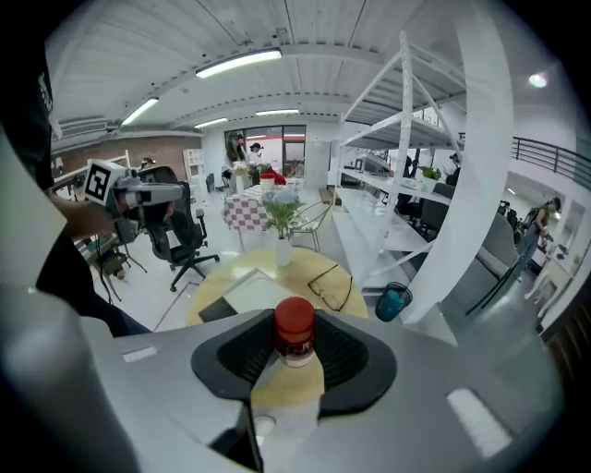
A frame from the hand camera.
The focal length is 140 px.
The real-world distance between point (413, 209) and point (355, 149) is approximately 13.7 feet.
The distance between the lens and point (355, 149) is 14.5 feet.
Relative to the camera, point (289, 293) sits at a depth of 1.2 feet.
